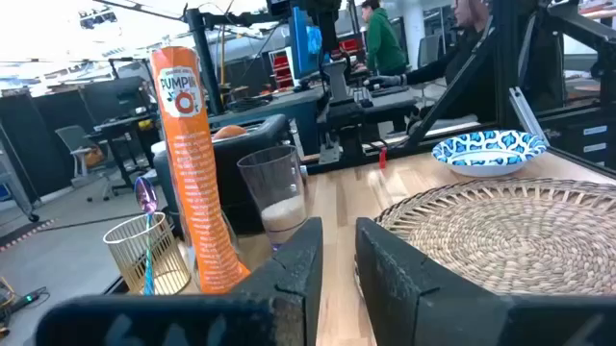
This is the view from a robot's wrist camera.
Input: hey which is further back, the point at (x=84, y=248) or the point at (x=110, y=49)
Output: The point at (x=110, y=49)
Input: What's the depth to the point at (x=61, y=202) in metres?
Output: Approximately 4.49 metres
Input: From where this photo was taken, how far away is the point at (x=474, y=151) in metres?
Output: Approximately 0.64 metres
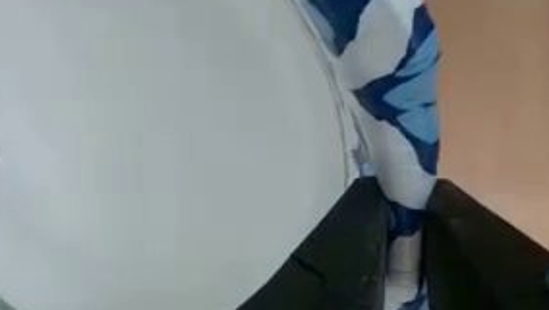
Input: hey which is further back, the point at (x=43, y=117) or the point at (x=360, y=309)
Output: The point at (x=43, y=117)
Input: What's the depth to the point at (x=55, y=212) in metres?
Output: Approximately 0.18 metres
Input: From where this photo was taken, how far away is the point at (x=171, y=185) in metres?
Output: Approximately 0.16 metres
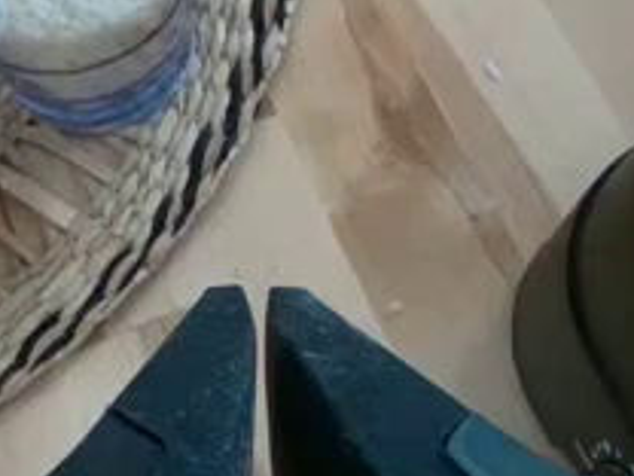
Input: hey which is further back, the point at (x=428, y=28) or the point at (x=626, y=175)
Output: The point at (x=428, y=28)
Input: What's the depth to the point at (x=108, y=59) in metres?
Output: Approximately 0.24 metres
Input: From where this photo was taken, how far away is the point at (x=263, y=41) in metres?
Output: Approximately 0.29 metres
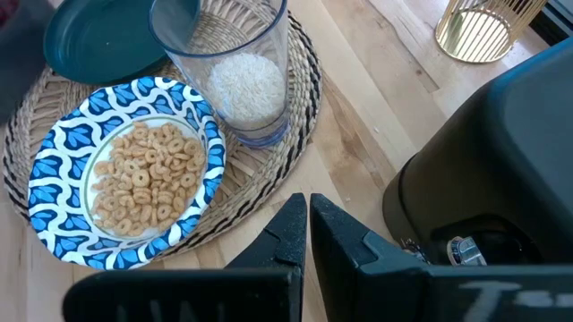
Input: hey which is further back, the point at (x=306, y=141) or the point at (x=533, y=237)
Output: The point at (x=306, y=141)
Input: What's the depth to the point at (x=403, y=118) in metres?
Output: Approximately 0.29 metres
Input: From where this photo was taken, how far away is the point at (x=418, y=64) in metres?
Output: Approximately 0.31 metres
